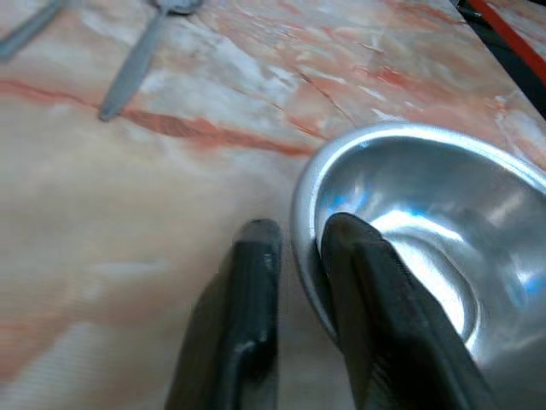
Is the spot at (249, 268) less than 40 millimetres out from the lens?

No.

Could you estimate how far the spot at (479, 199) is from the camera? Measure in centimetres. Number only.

15.7

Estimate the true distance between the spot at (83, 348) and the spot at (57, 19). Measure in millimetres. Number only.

202

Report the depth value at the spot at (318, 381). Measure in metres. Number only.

0.107

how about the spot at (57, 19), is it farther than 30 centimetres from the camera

No.

